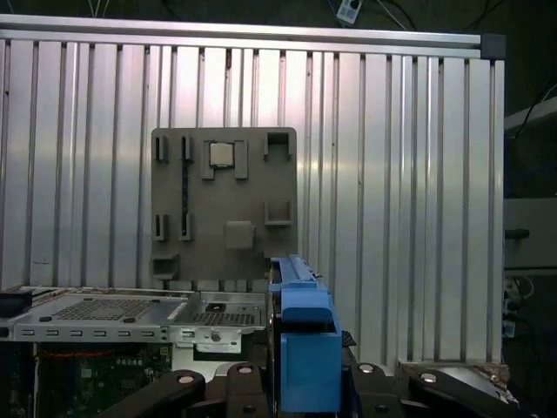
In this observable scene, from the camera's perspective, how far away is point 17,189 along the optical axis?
49.1cm

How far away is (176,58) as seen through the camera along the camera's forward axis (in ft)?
1.669

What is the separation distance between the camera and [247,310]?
0.446 metres

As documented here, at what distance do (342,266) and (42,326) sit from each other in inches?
14.41

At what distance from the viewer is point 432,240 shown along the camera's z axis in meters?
0.509

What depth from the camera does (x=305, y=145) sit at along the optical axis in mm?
507

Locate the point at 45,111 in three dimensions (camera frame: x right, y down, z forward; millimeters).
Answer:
(-336, -149, 494)

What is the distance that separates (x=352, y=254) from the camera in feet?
1.654

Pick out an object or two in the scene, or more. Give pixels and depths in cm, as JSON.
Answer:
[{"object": "disk", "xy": [305, 340], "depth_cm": 11.7}]

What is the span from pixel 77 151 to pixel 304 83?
346 millimetres

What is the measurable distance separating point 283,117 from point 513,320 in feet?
4.403

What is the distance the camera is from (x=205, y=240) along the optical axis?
0.491 m

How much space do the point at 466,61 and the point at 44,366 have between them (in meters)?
0.713

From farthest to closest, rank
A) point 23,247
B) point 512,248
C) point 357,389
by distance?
point 512,248 > point 23,247 > point 357,389

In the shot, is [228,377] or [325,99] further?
[325,99]

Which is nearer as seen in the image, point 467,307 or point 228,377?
point 228,377

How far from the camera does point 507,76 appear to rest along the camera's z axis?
1.387 meters

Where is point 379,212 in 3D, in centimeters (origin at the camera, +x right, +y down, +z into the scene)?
(15.0, -0.2, 50.7)
